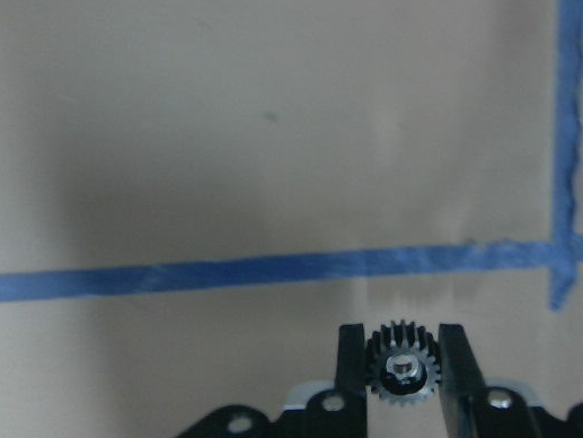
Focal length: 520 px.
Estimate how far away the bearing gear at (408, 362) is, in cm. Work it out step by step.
Physical size ≈ 1.9 cm
Opposite edges: (368, 362), (439, 362)
Apparent size = 439 - 368 = 71 px
Depth = focal length · physical size / apparent size = 520 · 1.9 / 71 = 13.9 cm
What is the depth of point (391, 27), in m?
0.16
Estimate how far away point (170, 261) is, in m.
0.17
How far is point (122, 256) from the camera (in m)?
0.17
